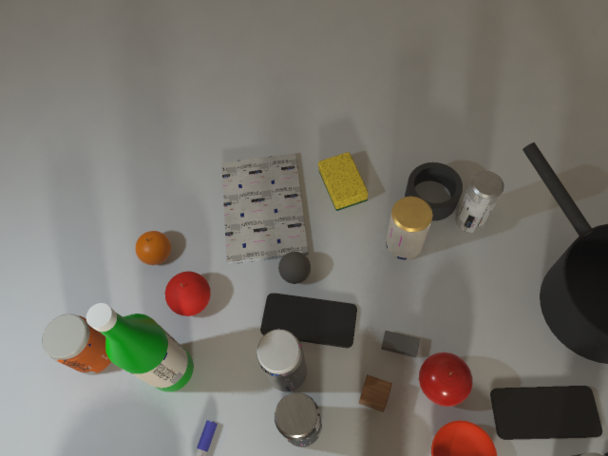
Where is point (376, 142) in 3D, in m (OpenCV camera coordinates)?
(0.147, -0.172, 1.065)

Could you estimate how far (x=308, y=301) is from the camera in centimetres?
91.4

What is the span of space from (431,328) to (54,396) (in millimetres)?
641

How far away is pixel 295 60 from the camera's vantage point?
1177 mm

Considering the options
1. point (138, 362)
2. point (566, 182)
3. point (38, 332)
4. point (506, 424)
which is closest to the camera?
point (138, 362)

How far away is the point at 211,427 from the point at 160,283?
27.6cm

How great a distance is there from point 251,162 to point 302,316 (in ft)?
1.093

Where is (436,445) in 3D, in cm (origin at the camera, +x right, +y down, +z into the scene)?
(20.1, 32.9, 79.6)

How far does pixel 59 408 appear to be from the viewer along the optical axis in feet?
2.836

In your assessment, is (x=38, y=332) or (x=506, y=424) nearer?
(x=506, y=424)

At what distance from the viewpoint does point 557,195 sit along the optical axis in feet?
2.793

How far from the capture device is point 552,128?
1.056m

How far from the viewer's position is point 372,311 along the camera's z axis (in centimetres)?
90.8

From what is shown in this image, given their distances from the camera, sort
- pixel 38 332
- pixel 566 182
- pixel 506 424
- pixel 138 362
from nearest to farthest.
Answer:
1. pixel 138 362
2. pixel 506 424
3. pixel 38 332
4. pixel 566 182

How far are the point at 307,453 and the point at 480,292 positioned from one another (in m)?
0.397

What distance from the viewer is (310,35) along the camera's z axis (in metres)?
1.209

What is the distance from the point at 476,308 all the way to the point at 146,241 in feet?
1.921

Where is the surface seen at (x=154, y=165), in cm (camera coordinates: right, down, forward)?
(-30.5, -12.7, 107.0)

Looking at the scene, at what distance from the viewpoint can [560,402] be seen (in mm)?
818

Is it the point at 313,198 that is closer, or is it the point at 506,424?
the point at 506,424

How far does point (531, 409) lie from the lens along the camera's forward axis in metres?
0.815

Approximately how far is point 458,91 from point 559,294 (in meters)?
0.496
